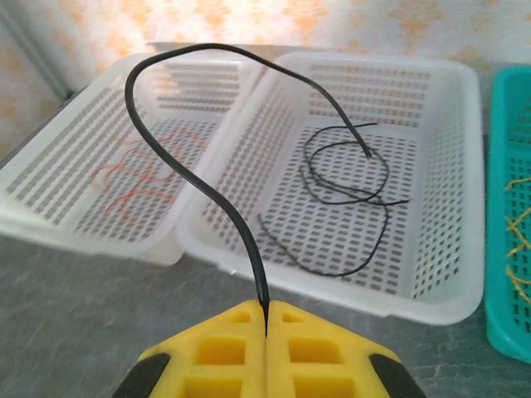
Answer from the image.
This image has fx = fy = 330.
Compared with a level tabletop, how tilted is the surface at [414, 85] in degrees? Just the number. 76
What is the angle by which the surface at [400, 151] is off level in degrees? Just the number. 2
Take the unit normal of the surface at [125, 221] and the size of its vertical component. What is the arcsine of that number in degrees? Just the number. 88
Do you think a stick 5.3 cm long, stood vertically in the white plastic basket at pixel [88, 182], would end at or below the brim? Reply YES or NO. YES
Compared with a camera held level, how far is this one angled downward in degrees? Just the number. 53
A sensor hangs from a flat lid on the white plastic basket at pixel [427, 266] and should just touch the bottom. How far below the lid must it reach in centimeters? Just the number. 10.2
